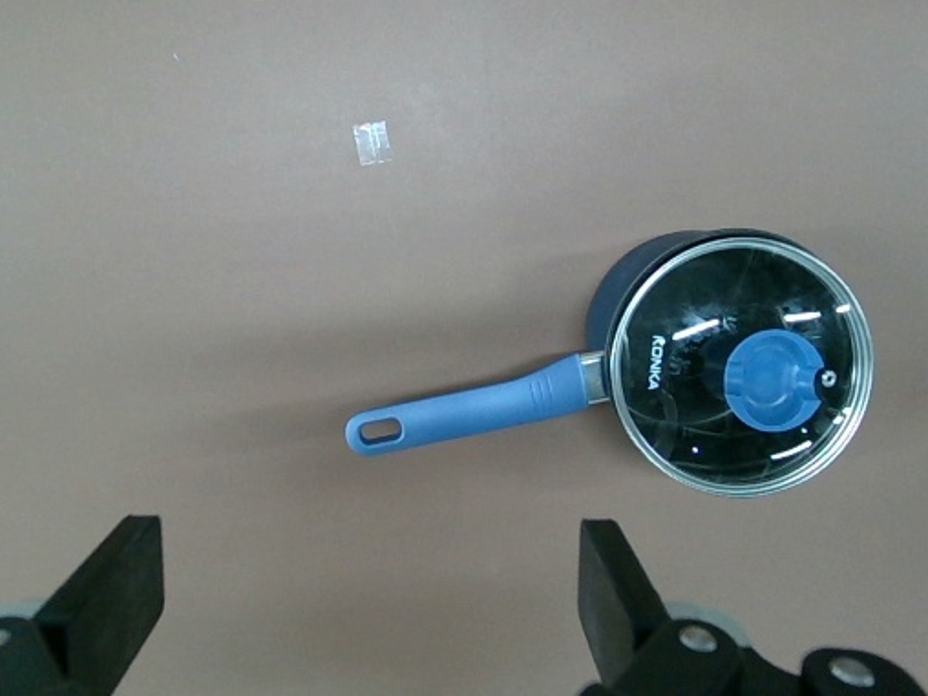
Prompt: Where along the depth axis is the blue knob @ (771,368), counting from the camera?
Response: ~41.9 cm

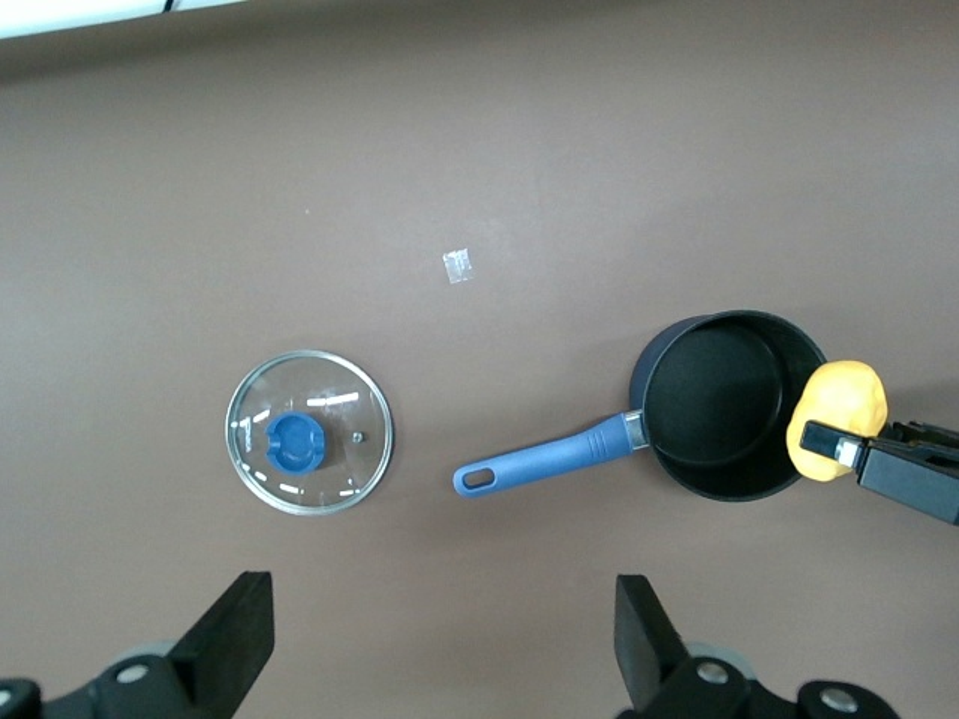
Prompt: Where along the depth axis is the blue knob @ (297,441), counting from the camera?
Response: ~55.1 cm

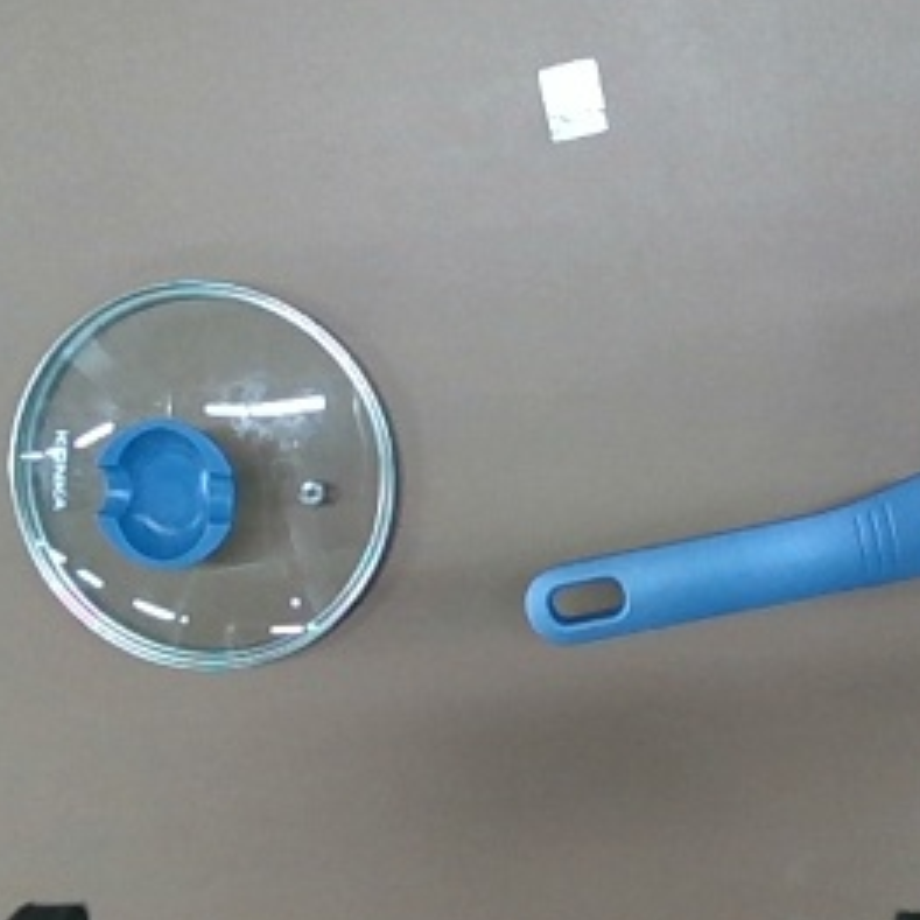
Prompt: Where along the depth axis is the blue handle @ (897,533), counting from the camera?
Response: ~49.1 cm

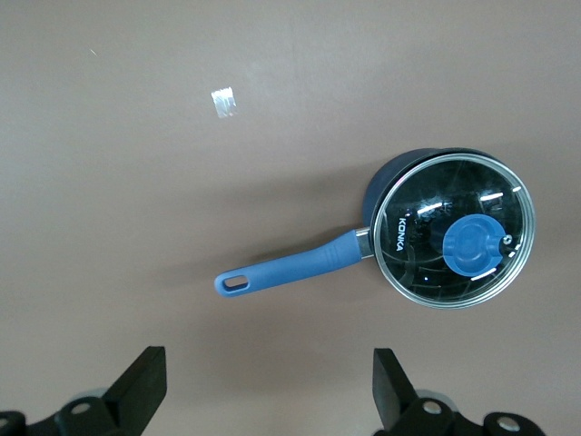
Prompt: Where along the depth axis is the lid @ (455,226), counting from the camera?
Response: ~32.9 cm

